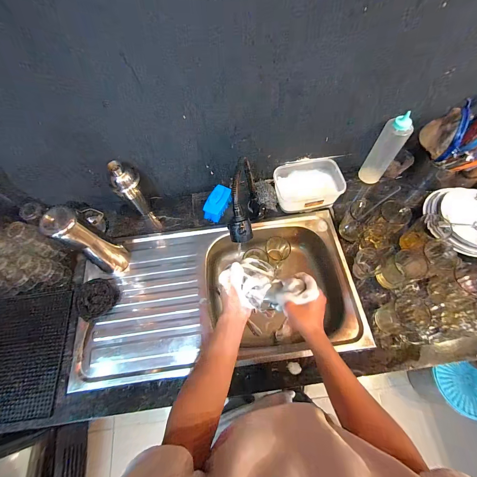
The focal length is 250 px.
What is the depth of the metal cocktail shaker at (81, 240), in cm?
63.0
